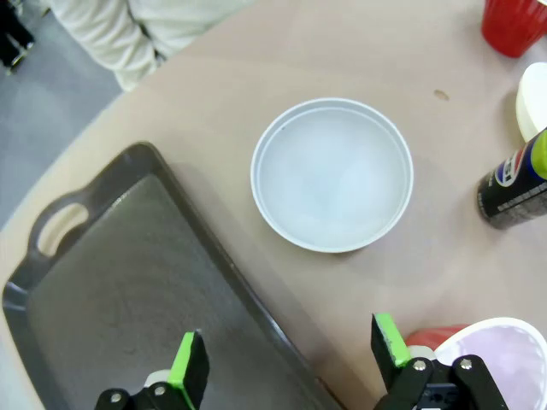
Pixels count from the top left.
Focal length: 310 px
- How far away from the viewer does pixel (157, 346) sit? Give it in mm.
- 241 mm
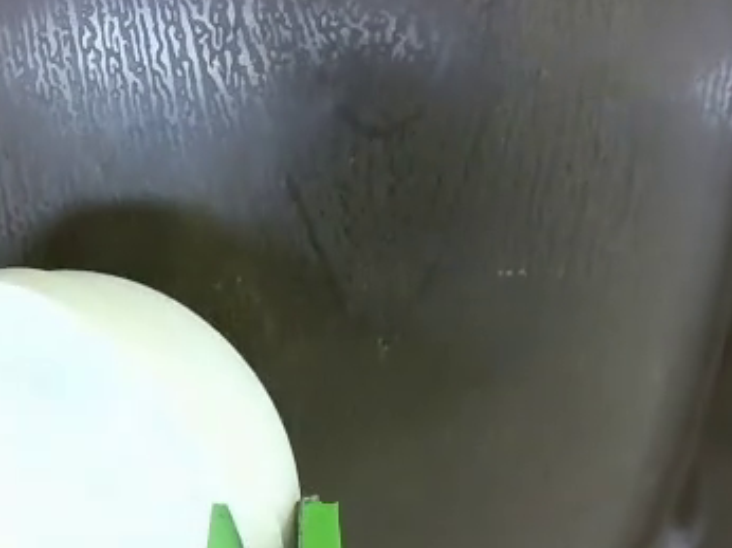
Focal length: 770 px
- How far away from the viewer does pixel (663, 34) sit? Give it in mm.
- 190 mm
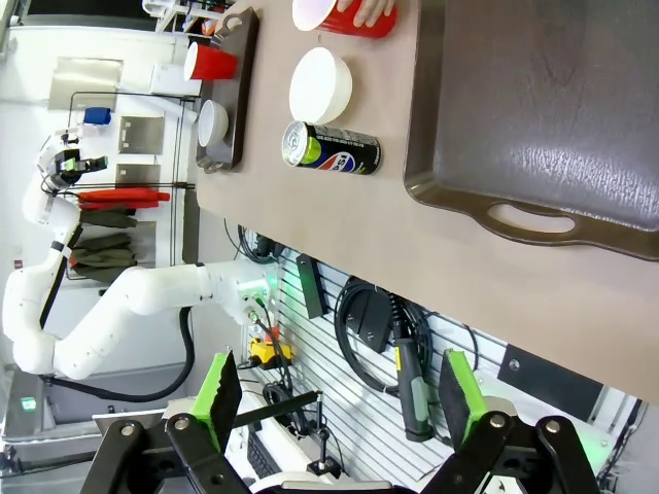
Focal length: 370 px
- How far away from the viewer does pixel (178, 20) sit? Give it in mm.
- 2971 mm
